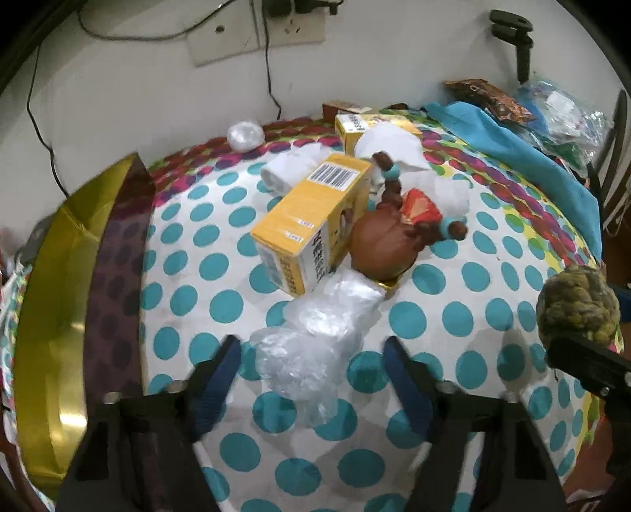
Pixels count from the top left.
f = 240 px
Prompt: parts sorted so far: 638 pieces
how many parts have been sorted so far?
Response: 638 pieces

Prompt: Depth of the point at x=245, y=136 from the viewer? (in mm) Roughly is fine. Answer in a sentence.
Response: In camera coordinates, the point at x=245, y=136 has a depth of 214 mm.

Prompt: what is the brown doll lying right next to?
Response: it's lying next to a yellow and white box.

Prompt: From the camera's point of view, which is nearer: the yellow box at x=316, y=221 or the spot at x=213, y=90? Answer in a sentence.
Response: When the yellow box at x=316, y=221 and the spot at x=213, y=90 are compared by distance to the camera, the closer is the yellow box at x=316, y=221.

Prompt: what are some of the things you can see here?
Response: yellow boxes, a brown doll, crumpled clear plastic, a blue cloth, a polka dot cover

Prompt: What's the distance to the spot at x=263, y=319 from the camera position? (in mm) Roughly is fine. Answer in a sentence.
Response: The z-distance from the camera to the spot at x=263, y=319 is 142 mm.

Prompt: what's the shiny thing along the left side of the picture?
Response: it's a gold-coloured, open tray or box with a glossy inside.

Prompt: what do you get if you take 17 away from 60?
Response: taking 17 away from 60 leaves 43.

